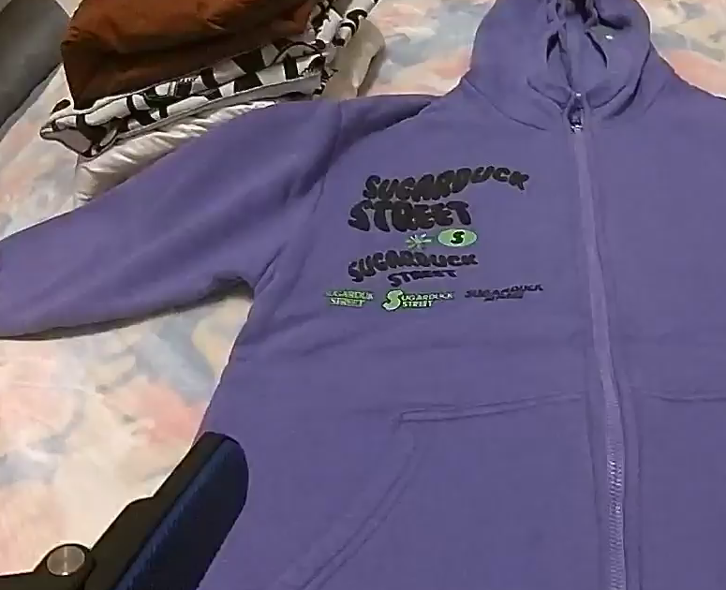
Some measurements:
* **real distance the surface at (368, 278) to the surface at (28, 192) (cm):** 49.7
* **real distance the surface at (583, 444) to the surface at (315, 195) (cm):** 30.3
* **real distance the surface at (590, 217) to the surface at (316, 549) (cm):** 30.0
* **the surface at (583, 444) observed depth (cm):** 28.6
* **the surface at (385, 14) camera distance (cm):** 77.3
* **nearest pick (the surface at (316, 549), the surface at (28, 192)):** surface at (316, 549)
